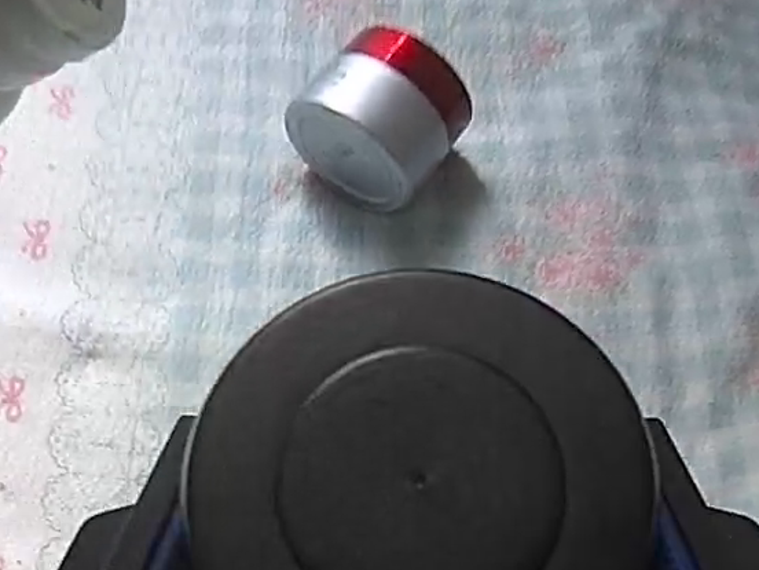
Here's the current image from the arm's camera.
What is the distance between the red-capped jar @ (382, 117) and the black-lidded jar @ (421, 510), measured point to point? No need to be exact.
roughly 202 mm
Give me the width of the red-capped jar @ (382, 117), please. No need to be exact.
Looks like 63 mm.
Which of the two, the checked bedspread @ (758, 138) or the red-capped jar @ (382, 117), is further from the camera?
The checked bedspread is farther.
